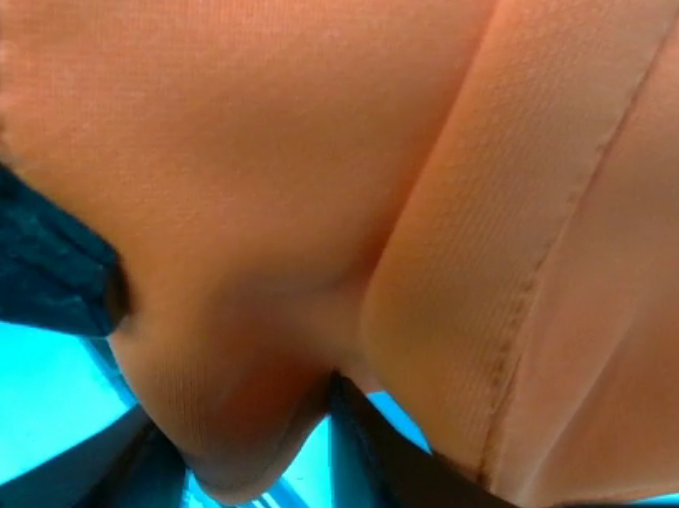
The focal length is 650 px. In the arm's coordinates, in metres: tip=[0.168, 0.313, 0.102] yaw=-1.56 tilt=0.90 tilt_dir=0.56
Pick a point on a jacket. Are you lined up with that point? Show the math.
Jacket: at (305, 110)
Going straight down, the gripper lands at: (409, 335)
Error right in the image ≈ 0.049 m, ignoring height (the point only appears left of the landing spot because of the viewpoint)
Error up in the image ≈ 0.050 m
Image right, in the arm's axes = (cos(yaw), sin(yaw)) = (cos(-1.56), sin(-1.56)) = (0.011, -1.000)
Image up, in the arm's axes = (-sin(yaw), cos(yaw)) = (1.000, 0.011)
Move = error right × image right + error up × image up = 0.049 × (0.011, -1.000) + 0.050 × (1.000, 0.011) = (0.051, -0.048) m
Target = tip + move = (0.168, 0.313) + (0.051, -0.048) = (0.219, 0.265) m
Distance to move = √(0.051² + (-0.048)²) = 0.070 m
Lined up (within 0.02 m)? 0.070 ≥ 0.02, so no
